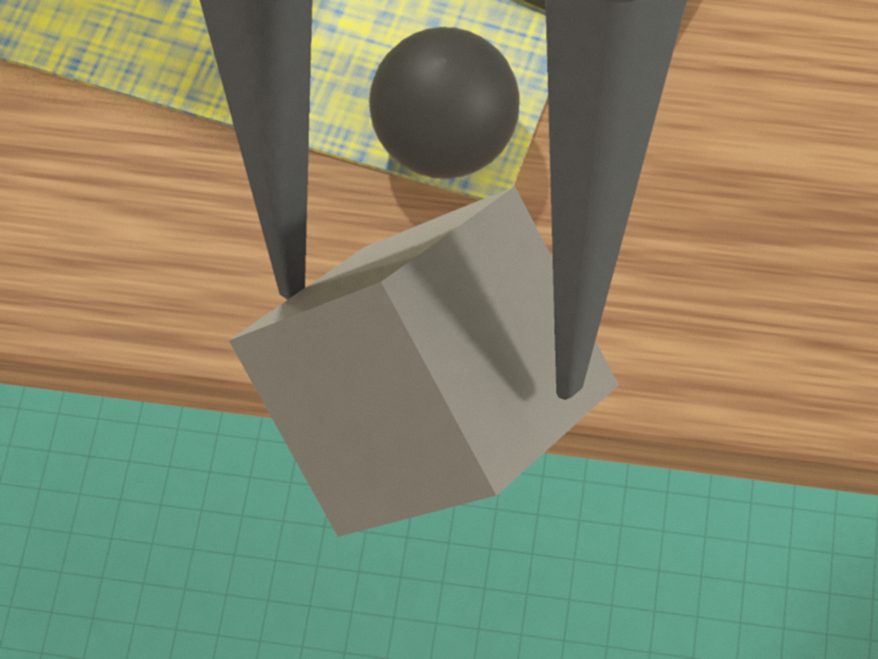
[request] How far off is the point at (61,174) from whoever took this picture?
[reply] 79.6 cm
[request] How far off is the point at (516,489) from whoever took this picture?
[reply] 154.5 cm
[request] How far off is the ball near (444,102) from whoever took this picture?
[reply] 74.1 cm
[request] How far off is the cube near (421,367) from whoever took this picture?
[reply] 41.7 cm
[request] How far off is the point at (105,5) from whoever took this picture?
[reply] 82.7 cm
